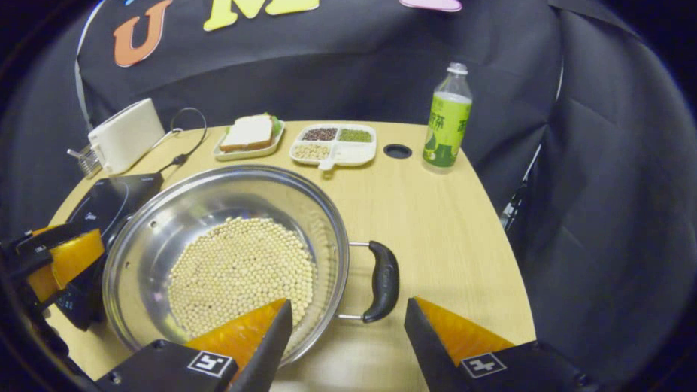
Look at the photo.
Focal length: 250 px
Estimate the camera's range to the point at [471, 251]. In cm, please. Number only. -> 27
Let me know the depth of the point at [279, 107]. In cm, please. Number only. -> 68
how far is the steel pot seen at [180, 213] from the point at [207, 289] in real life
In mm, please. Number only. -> 128
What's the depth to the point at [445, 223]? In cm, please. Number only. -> 31
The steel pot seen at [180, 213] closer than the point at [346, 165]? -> yes
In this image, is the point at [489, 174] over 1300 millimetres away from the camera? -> no
